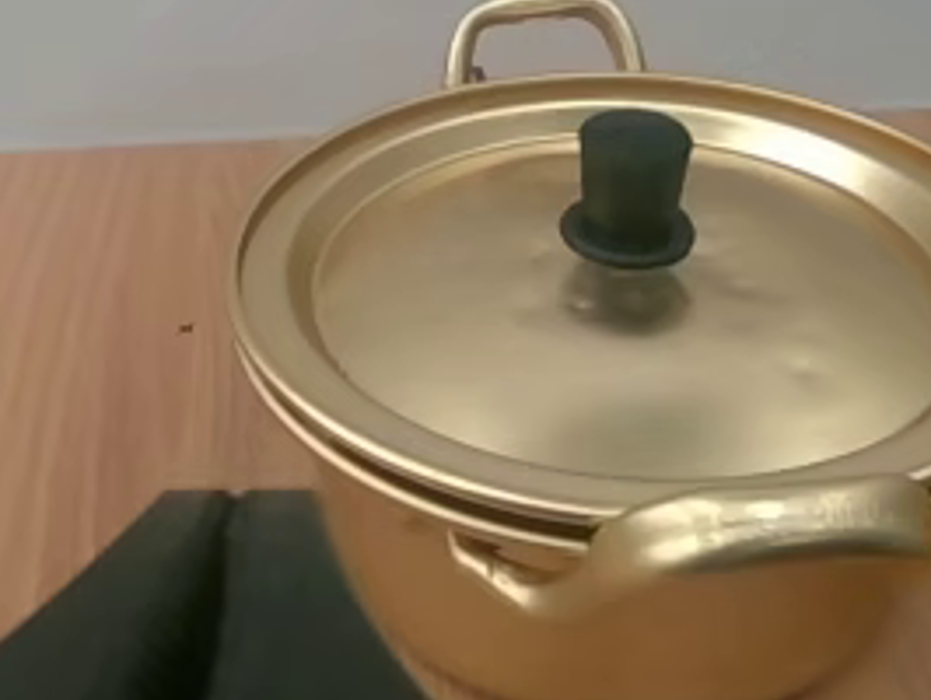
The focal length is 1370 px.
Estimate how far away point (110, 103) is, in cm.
49.4
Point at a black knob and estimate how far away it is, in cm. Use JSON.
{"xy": [628, 225], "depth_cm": 27.7}
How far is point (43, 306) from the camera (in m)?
0.410
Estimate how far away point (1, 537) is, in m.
0.325
